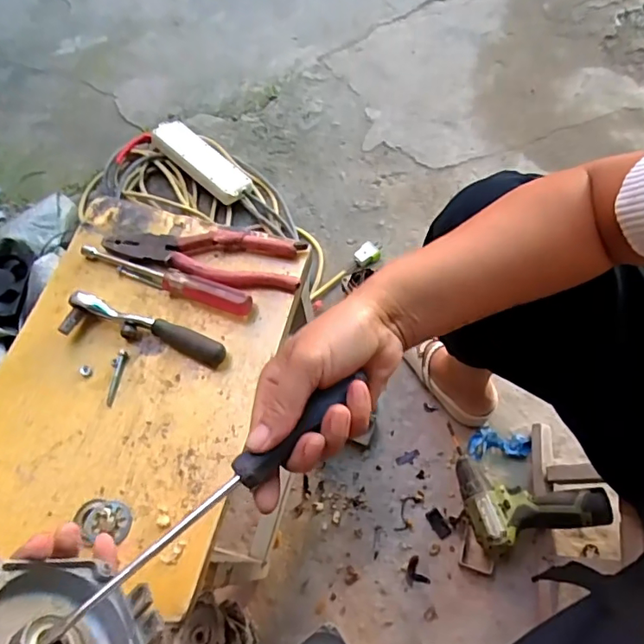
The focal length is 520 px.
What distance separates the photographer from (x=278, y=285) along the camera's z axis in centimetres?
48.5

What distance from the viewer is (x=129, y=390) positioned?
46.5 centimetres

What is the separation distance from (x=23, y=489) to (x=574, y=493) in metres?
0.697

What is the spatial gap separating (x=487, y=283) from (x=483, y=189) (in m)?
0.162

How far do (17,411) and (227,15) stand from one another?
3.738 feet

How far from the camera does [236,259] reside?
1.674ft

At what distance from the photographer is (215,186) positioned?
102.7cm

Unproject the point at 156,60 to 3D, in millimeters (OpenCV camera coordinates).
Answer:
(-411, -655, 1304)

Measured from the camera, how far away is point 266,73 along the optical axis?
128.3 centimetres

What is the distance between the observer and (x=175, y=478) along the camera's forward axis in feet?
1.409

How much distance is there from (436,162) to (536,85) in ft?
1.049

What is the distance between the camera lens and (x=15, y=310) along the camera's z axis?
2.928 feet

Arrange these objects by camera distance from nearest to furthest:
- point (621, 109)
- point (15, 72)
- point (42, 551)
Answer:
point (42, 551)
point (621, 109)
point (15, 72)

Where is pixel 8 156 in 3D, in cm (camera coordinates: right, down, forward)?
(-70.1, -37.3, 119.2)

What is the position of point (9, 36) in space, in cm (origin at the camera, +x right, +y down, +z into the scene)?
(-78.3, -71.6, 132.5)

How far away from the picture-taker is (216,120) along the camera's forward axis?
116.5cm

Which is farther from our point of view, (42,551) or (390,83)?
(390,83)

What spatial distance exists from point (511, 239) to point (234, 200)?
2.486 feet

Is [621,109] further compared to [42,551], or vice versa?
[621,109]

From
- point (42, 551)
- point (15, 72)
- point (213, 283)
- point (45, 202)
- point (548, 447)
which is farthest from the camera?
point (15, 72)

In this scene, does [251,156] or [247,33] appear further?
[247,33]

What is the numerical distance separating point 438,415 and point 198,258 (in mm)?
537

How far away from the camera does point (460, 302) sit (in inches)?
14.40
